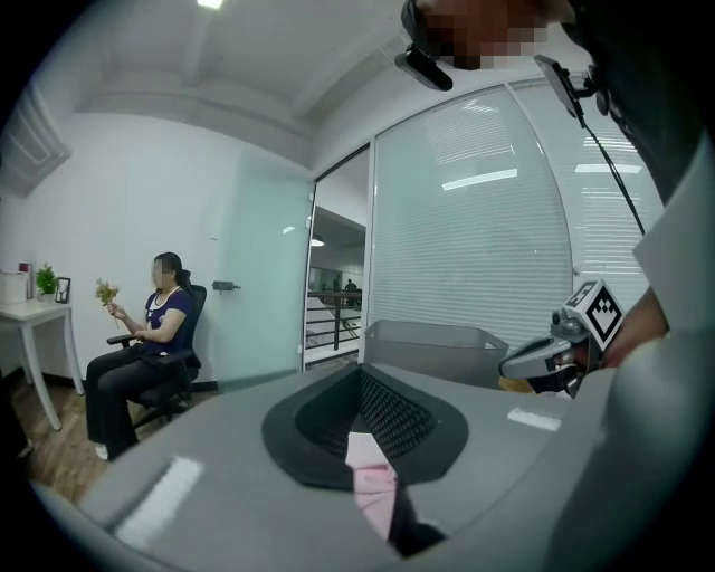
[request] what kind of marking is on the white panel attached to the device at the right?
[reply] black and white square fiducial-style marker
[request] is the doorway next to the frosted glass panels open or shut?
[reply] The doorway is open, with a railing visible beyond it.
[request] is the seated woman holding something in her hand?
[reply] yes, a bunch of flowers
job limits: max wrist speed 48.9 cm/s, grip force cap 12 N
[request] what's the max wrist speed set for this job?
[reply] 48.9 cm/s
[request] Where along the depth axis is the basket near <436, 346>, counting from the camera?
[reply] 345mm, roughly.
